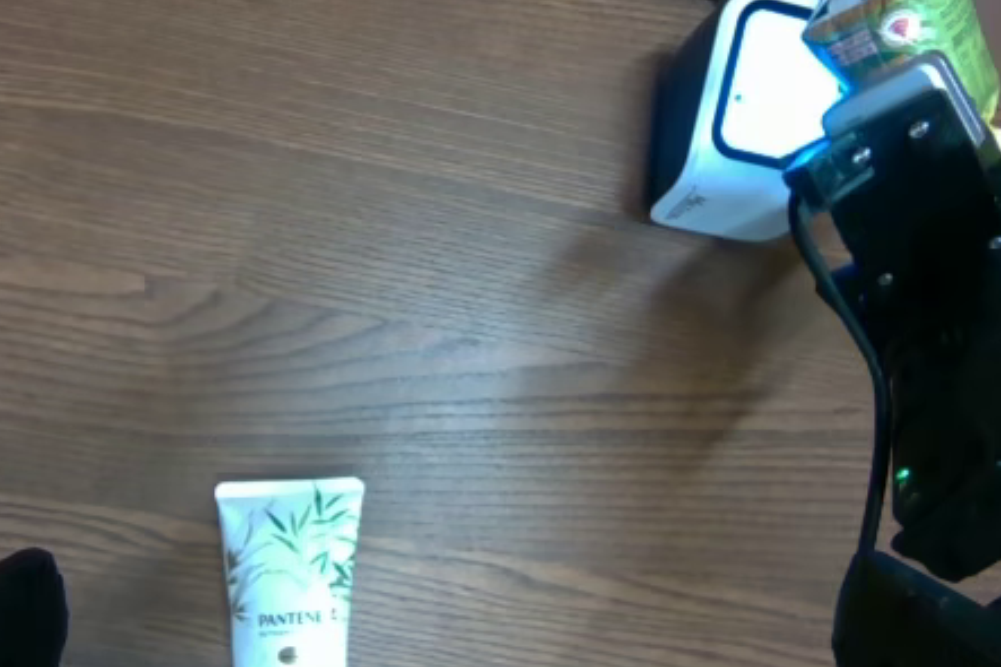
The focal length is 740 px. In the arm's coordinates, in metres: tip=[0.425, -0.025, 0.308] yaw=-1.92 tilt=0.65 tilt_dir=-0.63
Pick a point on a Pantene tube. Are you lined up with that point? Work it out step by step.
Pantene tube: at (290, 518)
Going straight down, the gripper lands at: (316, 484)
Error right in the image ≈ -0.013 m
Error up in the image ≈ -0.017 m
Image right, in the arm's axes = (cos(yaw), sin(yaw)) = (cos(-1.92), sin(-1.92)) = (-0.342, -0.940)
Image up, in the arm's axes = (-sin(yaw), cos(yaw)) = (0.940, -0.342)
Move = error right × image right + error up × image up = -0.013 × (-0.342, -0.940) + (-0.017) × (0.940, -0.342) = (-0.012, 0.018) m
Target = tip + move = (0.425, -0.025) + (-0.012, 0.018) = (0.413, -0.007) m
Distance to move = √((-0.012)² + 0.018²) = 0.022 m
Lined up (within 0.02 m)? 0.022 ≥ 0.02, so no
